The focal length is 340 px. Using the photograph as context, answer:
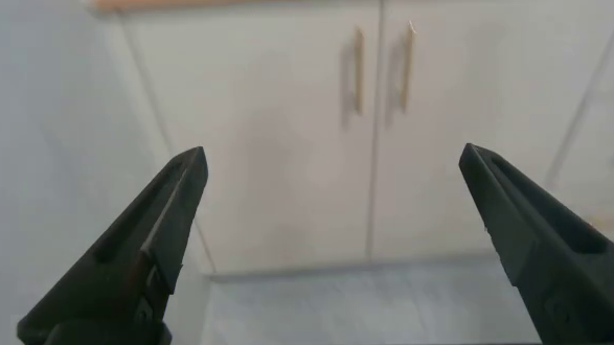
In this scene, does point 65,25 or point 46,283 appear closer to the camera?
point 46,283

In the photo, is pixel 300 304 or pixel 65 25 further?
pixel 300 304

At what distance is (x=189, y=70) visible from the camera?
1.882ft

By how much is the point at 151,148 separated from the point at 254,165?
0.199 meters

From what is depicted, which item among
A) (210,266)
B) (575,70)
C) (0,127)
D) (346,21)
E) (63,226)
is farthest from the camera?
(210,266)

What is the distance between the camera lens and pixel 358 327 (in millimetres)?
864

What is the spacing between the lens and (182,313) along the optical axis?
0.747 meters

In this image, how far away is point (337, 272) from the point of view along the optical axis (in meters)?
0.989

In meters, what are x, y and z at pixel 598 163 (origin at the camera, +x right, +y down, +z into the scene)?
(0.674, -0.021, 0.766)

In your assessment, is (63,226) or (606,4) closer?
(63,226)

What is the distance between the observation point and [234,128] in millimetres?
638

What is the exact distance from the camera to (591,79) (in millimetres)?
636

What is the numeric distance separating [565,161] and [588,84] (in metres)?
0.192

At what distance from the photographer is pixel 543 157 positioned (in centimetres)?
72.9

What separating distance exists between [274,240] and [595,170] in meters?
0.778

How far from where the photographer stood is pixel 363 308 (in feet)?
2.963

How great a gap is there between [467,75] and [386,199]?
306 millimetres

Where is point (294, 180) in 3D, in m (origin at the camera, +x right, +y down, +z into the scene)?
(-0.028, 0.018, 0.718)

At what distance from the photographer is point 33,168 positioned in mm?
400

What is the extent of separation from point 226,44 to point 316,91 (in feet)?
0.560

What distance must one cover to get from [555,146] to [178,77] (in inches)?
30.52

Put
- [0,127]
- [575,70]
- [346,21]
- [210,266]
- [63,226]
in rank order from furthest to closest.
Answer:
1. [210,266]
2. [575,70]
3. [346,21]
4. [63,226]
5. [0,127]

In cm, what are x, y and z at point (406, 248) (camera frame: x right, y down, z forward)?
(25.5, 19.7, 87.3)
